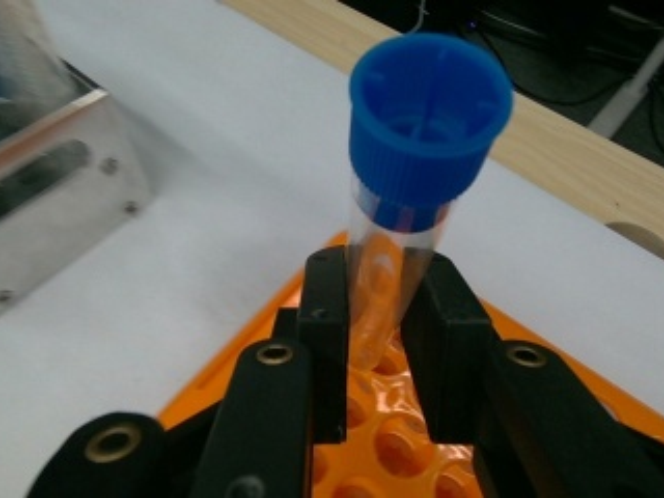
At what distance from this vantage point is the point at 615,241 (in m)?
0.243

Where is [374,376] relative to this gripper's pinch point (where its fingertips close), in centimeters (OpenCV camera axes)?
(0.6, 3.6, 3.9)

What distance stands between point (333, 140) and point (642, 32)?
5.559ft

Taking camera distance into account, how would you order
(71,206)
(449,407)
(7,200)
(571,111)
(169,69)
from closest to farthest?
(449,407)
(7,200)
(71,206)
(169,69)
(571,111)

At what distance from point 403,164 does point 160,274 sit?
201mm

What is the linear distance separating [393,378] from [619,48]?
1694 mm

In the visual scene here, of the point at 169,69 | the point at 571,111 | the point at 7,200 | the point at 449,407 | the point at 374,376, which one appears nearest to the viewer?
the point at 449,407

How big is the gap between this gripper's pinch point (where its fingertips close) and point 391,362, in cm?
5.4

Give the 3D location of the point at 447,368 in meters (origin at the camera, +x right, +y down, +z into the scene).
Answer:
(0.019, 0.019, 0.073)

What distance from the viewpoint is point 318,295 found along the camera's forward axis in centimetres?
7.9

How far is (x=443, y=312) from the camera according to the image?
7.4 cm

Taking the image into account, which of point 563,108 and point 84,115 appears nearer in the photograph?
point 84,115

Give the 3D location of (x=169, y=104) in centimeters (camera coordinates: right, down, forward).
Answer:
(-10.6, -9.4, 29.2)

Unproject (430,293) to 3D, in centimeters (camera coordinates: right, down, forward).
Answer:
(1.7, 0.8, 8.0)

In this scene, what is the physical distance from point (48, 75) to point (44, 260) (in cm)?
8.5

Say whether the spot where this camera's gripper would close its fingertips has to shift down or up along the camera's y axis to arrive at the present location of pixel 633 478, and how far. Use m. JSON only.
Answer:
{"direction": "down", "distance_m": 0.017}

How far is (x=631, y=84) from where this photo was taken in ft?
4.363

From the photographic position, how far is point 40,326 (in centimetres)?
20.8

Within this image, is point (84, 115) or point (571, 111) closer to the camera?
point (84, 115)

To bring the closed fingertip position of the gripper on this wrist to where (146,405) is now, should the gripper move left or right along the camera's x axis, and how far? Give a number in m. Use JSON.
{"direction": "left", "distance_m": 0.087}

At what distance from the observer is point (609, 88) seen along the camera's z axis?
54.35 inches

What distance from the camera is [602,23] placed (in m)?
1.370

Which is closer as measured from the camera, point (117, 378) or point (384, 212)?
point (384, 212)

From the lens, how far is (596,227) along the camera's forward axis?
24.8 centimetres

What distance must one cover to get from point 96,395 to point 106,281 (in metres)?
0.056

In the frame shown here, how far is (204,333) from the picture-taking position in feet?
0.683

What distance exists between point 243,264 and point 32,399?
0.107m
